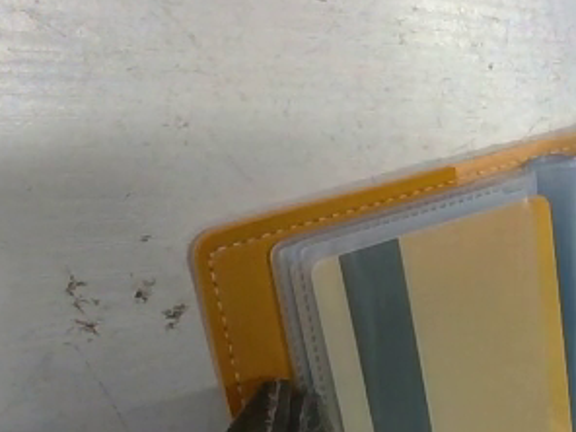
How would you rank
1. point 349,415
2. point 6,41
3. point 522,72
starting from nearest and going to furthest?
point 6,41 → point 349,415 → point 522,72

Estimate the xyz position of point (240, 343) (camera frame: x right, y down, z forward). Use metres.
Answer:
(-0.009, 0.025, 0.146)

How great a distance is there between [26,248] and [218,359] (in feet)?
0.133

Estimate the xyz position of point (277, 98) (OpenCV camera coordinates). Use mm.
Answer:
(-2, -21, 147)

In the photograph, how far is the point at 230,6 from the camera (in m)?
0.142

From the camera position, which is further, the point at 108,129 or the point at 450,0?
the point at 450,0

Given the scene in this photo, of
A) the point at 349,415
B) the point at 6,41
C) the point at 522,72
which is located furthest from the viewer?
the point at 522,72

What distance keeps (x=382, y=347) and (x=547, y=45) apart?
0.255ft

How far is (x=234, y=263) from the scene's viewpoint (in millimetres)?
144

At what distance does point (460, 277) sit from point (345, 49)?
5.0 cm

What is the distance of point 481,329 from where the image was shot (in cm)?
15.7

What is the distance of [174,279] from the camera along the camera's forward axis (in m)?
0.142

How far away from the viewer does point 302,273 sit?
14.3cm

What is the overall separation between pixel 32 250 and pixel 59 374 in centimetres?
2.3

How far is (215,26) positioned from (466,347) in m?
0.080

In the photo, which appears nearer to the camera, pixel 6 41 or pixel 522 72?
pixel 6 41

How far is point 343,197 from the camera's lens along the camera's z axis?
0.153 metres

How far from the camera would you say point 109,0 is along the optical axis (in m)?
0.134

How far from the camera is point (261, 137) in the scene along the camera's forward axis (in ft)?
0.481

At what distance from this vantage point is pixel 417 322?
15.2 cm

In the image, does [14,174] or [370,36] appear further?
[370,36]

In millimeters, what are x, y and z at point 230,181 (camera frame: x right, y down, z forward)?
(-11, -6, 145)
